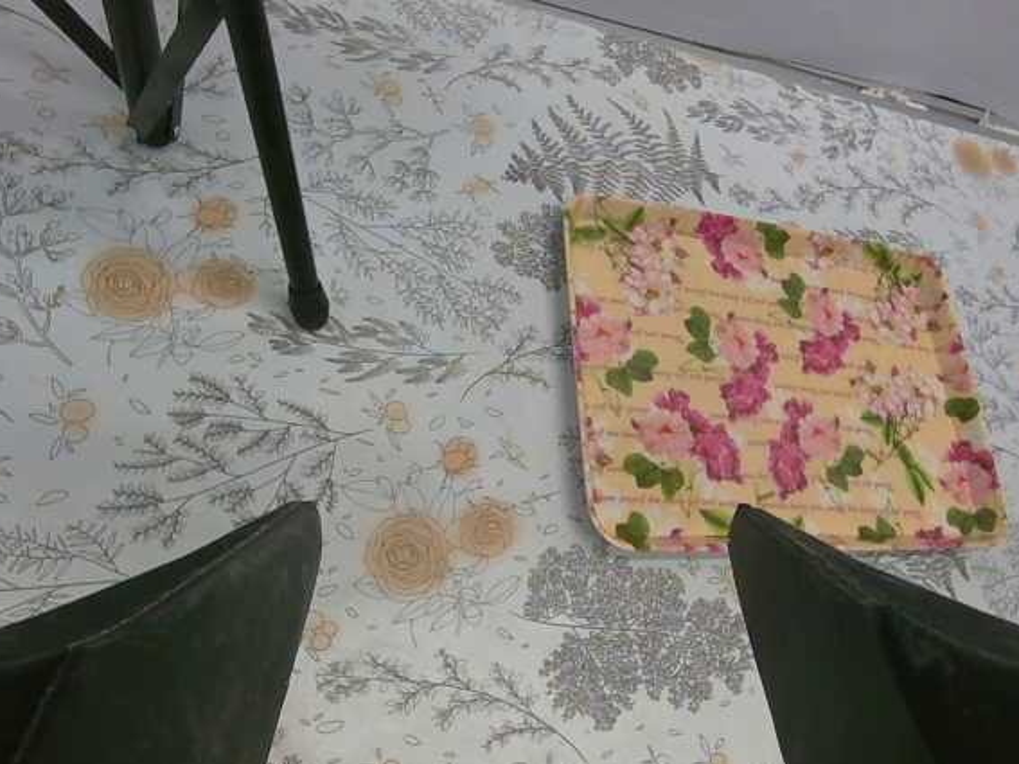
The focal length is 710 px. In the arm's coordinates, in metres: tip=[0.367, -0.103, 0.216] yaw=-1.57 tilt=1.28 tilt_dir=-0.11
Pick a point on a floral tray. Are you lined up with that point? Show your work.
Floral tray: pixel (771, 367)
Going straight down, the gripper lands at: (377, 627)
Error right in the picture ≈ 0.225 m
Error up in the picture ≈ 0.166 m
Picture right, in the arm's axes = (cos(yaw), sin(yaw)) = (cos(-1.57), sin(-1.57)) = (0.001, -1.000)
Picture up, in the arm's axes = (-sin(yaw), cos(yaw)) = (1.000, 0.001)
Move = error right * picture right + error up * picture up = 0.225 * (0.001, -1.000) + 0.166 * (1.000, 0.001) = (0.166, -0.225) m
New position = tip + move = (0.367, -0.103) + (0.166, -0.225) = (0.533, -0.328) m
Length of the move = sqrt(0.166^2 + (-0.225)^2) = 0.280 m
Lined up (within 0.02 m)? 0.280 >= 0.02, so no
